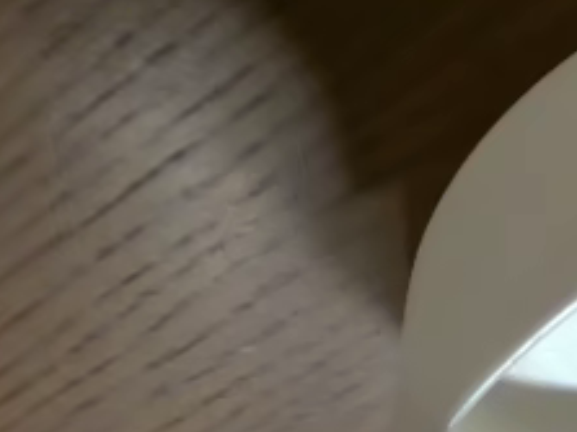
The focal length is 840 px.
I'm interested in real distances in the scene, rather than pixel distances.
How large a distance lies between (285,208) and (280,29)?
2.6cm

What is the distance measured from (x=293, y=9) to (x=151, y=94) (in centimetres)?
2.0

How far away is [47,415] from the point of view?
13.7 centimetres

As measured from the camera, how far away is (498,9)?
0.313 feet

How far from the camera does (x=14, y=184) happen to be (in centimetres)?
11.0

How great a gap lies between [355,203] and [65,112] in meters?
0.038

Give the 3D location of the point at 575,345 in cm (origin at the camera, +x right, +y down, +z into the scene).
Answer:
(4.5, 2.0, 12.8)

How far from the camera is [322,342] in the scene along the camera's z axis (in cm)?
12.8

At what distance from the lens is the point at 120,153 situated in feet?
0.351

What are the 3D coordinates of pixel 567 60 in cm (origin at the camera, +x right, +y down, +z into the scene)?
(3.4, -1.9, 10.0)

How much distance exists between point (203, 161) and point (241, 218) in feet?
0.034

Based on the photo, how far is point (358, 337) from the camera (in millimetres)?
128

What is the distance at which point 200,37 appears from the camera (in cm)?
9.7

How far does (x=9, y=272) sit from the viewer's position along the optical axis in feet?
0.390

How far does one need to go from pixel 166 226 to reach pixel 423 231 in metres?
0.035

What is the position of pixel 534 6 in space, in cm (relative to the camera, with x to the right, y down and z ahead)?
(2.9, -2.4, 9.5)

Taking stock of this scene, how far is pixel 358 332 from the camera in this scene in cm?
12.7

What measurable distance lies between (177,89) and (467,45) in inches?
1.37
